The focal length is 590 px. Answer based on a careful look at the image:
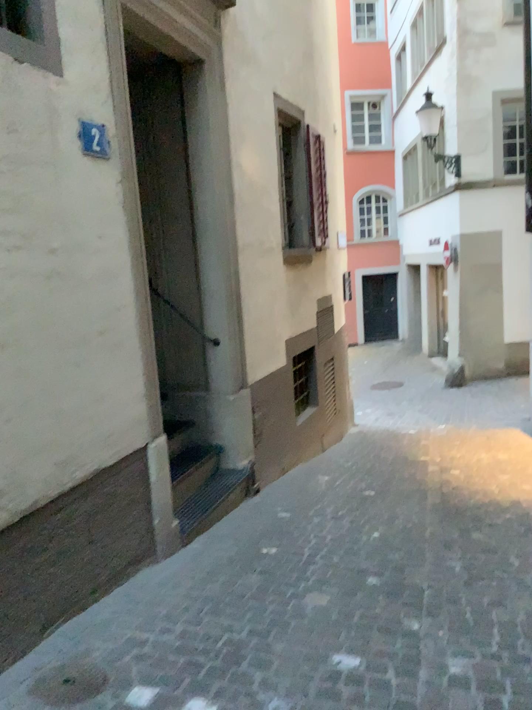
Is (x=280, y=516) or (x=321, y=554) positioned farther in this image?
(x=280, y=516)

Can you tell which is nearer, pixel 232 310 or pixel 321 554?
pixel 321 554

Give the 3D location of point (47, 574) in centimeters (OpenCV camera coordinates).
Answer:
(-92, 96, 249)

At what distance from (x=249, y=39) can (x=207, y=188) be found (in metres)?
1.46

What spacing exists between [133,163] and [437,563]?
9.38ft

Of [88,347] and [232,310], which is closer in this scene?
[88,347]

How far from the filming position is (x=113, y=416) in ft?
9.73

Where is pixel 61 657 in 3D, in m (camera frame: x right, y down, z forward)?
(-0.81, 1.24, 2.34)

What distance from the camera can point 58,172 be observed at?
8.47 feet

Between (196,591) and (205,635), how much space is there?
0.42 metres

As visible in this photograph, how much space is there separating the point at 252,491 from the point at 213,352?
117cm

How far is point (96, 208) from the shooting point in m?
2.85

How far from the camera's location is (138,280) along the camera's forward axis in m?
3.22

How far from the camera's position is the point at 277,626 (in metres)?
2.61

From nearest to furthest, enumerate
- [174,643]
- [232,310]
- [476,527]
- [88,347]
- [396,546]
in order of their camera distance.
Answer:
[174,643]
[88,347]
[396,546]
[476,527]
[232,310]

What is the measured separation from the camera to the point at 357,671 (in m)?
2.29

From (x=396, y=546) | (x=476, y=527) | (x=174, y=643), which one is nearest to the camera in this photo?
(x=174, y=643)

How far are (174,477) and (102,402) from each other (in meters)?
1.39

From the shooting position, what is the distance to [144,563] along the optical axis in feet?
10.4

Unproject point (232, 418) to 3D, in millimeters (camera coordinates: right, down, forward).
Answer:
(-243, 541, 4441)

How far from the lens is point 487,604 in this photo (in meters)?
2.86

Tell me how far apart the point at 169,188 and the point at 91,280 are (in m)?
1.72

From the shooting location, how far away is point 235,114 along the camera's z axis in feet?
14.8
